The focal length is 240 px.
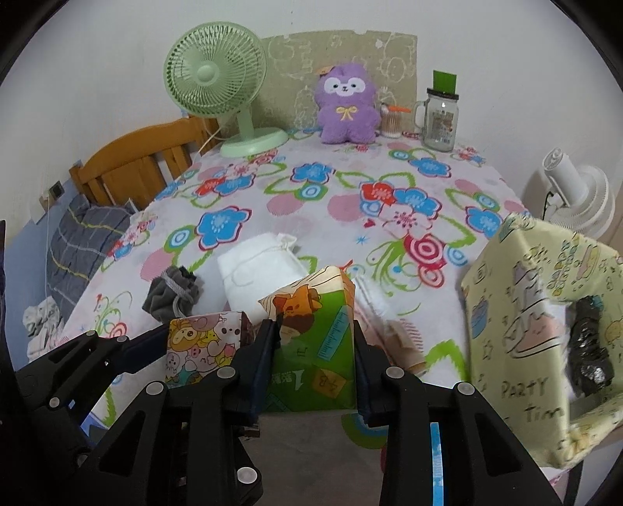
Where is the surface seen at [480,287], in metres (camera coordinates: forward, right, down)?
(0.153, 0.134, 0.016)

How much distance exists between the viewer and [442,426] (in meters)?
0.062

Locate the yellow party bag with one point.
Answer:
(537, 350)

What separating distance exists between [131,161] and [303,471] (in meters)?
1.019

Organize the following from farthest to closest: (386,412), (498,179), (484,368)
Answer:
(498,179) > (484,368) > (386,412)

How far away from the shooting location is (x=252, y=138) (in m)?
0.500

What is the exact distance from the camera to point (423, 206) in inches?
11.46

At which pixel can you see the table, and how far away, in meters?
(312,202), 0.316 meters

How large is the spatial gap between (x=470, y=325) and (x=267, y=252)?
19.2cm

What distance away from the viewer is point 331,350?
94 millimetres

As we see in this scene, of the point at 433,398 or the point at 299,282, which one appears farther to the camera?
the point at 299,282

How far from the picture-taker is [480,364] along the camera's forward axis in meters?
0.128

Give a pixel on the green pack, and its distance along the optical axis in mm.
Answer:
[315,350], 95 mm

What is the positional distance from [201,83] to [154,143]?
0.446 m

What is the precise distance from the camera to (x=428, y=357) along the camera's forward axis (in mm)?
163

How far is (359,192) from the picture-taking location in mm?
323

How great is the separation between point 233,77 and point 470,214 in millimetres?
456

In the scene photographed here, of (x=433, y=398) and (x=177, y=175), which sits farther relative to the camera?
(x=177, y=175)

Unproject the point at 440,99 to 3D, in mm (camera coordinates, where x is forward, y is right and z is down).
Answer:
(347, 266, -341)

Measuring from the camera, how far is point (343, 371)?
87mm
